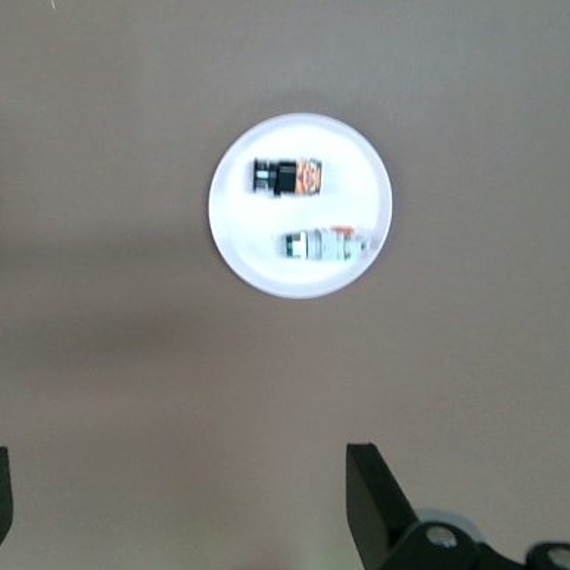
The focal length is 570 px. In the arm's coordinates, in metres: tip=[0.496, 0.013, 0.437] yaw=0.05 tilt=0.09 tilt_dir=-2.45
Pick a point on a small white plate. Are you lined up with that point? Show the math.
Small white plate: at (242, 239)
Spot straight below the gripper: (229, 236)
Error right in the image ≈ 0.014 m
Error up in the image ≈ -0.005 m
Image right, in the arm's axes = (cos(yaw), sin(yaw)) = (cos(0.05), sin(0.05)) = (0.999, 0.050)
Image up, in the arm's axes = (-sin(yaw), cos(yaw)) = (-0.050, 0.999)
Move = error right · image right + error up · image up = 0.014 · (0.999, 0.050) + (-0.005) · (-0.050, 0.999) = (0.014, -0.004) m
New position = tip + move = (0.496, 0.013) + (0.014, -0.004) = (0.510, 0.009) m
Length of the move = √(0.014² + (-0.004)²) = 0.015 m
Lined up (within 0.02 m)? 0.015 < 0.02, so yes
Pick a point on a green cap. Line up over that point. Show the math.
Green cap: at (323, 246)
Spot straight below the gripper: (229, 236)
Error right in the image ≈ 0.094 m
Error up in the image ≈ -0.008 m
Image right, in the arm's axes = (cos(yaw), sin(yaw)) = (cos(0.05), sin(0.05)) = (0.999, 0.050)
Image up, in the arm's axes = (-sin(yaw), cos(yaw)) = (-0.050, 0.999)
Move = error right · image right + error up · image up = 0.094 · (0.999, 0.050) + (-0.008) · (-0.050, 0.999) = (0.094, -0.003) m
New position = tip + move = (0.496, 0.013) + (0.094, -0.003) = (0.590, 0.010) m
Length of the move = √(0.094² + (-0.003)²) = 0.094 m
Lined up before moving (within 0.02 m)? 0.094 ≥ 0.02, so no
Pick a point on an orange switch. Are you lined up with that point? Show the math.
Orange switch: at (290, 176)
Spot straight below the gripper: (229, 236)
Error right in the image ≈ 0.063 m
Error up in the image ≈ 0.061 m
Image right, in the arm's axes = (cos(yaw), sin(yaw)) = (cos(0.05), sin(0.05)) = (0.999, 0.050)
Image up, in the arm's axes = (-sin(yaw), cos(yaw)) = (-0.050, 0.999)
Move = error right · image right + error up · image up = 0.063 · (0.999, 0.050) + 0.061 · (-0.050, 0.999) = (0.060, 0.064) m
New position = tip + move = (0.496, 0.013) + (0.060, 0.064) = (0.556, 0.077) m
Length of the move = √(0.060² + 0.064²) = 0.088 m
Lined up (within 0.02 m)? 0.088 ≥ 0.02, so no
